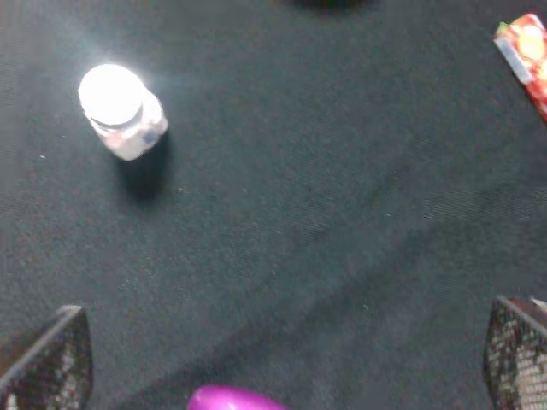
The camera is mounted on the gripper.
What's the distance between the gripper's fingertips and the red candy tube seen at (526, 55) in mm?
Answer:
356 mm.
